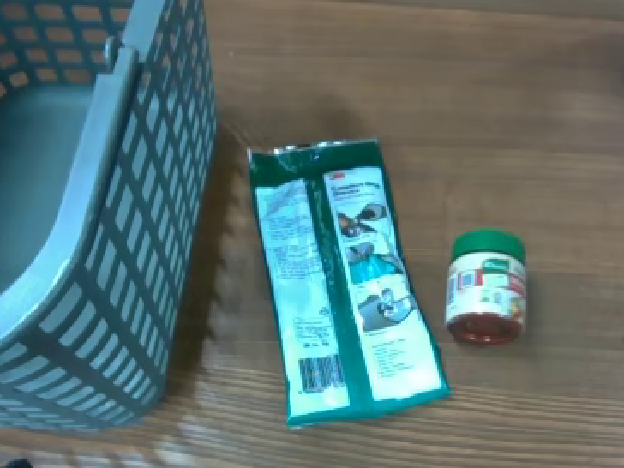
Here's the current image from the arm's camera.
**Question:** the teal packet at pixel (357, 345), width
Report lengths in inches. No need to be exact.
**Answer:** 5in

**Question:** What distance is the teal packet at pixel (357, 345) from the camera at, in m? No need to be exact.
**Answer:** 0.48m

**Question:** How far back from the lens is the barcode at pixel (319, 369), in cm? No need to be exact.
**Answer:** 47cm

